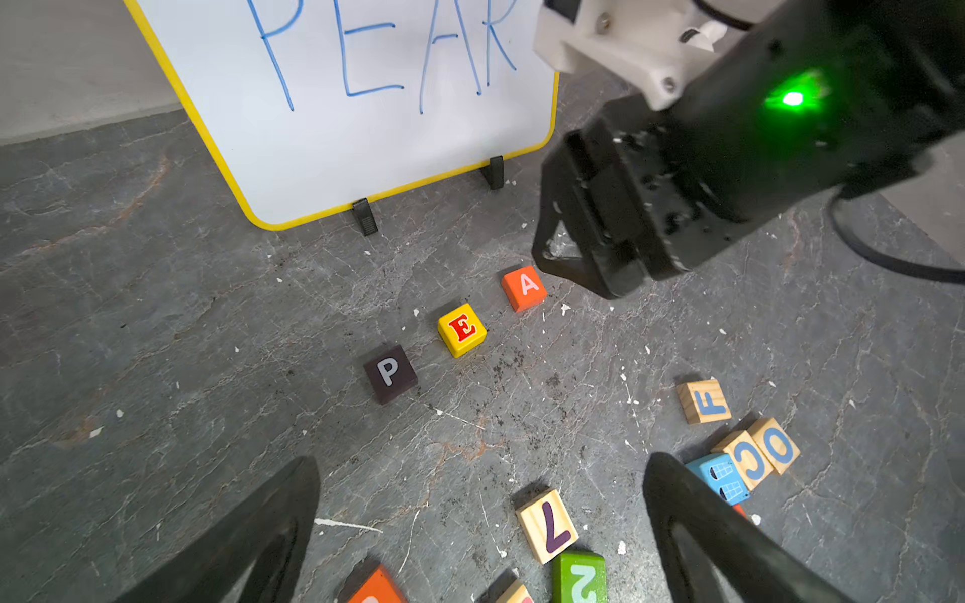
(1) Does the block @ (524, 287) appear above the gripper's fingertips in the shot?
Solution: Yes.
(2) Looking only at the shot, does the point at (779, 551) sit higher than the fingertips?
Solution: No.
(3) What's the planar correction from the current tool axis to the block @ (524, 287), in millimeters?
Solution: In the gripper's frame, pointing the fingers straight at the block @ (524, 287) calls for a shift of 37 mm to the right and 43 mm down.
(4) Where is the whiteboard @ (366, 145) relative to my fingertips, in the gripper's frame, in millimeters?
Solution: The fingertips will meet the whiteboard @ (366, 145) after a gripper-frame move of 94 mm to the left, 61 mm up and 234 mm forward.
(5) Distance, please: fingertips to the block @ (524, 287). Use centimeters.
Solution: The fingertips are 20.7 cm from the block @ (524, 287).
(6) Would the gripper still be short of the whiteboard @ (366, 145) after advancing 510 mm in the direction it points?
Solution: no
